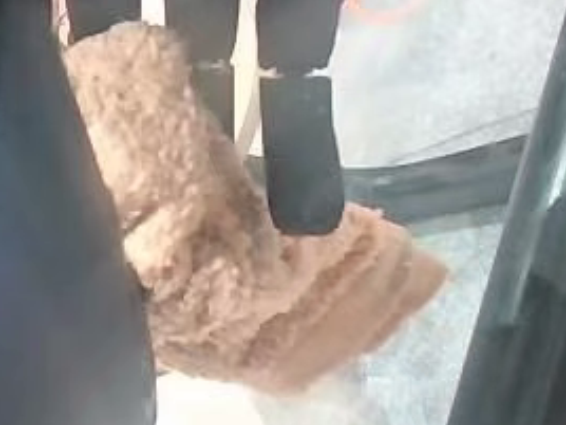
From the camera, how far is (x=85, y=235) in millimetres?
72

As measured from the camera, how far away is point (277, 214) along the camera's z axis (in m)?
0.11

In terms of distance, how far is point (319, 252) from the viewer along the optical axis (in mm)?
131

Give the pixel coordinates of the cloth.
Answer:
(184, 239)

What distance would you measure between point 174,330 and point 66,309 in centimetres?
3.4

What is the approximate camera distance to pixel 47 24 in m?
0.06

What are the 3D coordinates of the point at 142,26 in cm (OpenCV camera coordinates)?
(-2.3, -3.1, 10.2)

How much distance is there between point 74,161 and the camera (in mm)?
66

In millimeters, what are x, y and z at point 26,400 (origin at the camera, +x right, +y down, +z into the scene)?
(-31, 23, 76)

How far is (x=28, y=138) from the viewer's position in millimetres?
58

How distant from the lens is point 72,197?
68 millimetres

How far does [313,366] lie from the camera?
0.466ft
